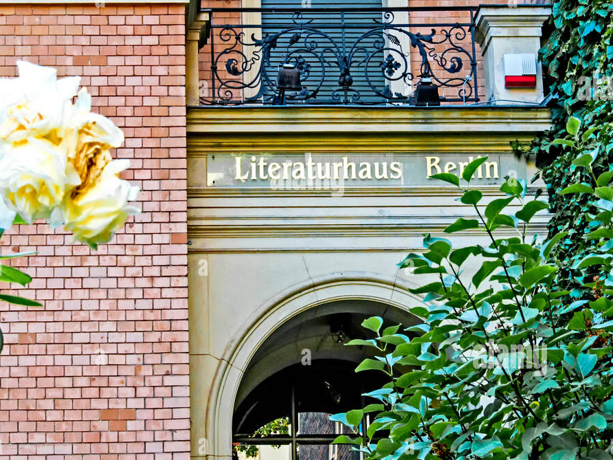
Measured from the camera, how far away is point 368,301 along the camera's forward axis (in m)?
9.74

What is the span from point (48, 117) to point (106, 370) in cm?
753

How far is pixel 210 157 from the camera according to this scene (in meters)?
9.66

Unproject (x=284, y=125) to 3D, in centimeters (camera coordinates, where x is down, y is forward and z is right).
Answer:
(-88, 964, -19)

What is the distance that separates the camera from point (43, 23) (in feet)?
30.4

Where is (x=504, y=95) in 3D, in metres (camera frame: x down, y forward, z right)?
(-1.16, 9.94, 1.71)

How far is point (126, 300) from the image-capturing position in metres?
8.74

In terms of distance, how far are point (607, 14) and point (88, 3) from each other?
411 centimetres

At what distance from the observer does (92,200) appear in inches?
49.6

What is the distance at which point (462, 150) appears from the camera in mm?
9818

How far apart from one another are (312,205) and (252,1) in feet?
8.51

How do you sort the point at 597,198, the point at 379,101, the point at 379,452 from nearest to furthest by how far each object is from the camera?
the point at 379,452
the point at 597,198
the point at 379,101

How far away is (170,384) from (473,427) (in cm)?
510

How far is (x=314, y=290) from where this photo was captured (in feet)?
31.6

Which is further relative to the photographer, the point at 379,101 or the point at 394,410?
the point at 379,101

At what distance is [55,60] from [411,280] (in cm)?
340

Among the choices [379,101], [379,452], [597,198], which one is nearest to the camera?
[379,452]

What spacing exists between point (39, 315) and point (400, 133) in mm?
3338

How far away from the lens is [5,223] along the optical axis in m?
1.29

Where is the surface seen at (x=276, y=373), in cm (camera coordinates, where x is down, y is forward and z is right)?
(155, 1241, -32)

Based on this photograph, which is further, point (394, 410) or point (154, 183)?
point (154, 183)

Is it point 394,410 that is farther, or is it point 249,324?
point 249,324

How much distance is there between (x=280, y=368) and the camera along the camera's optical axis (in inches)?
469
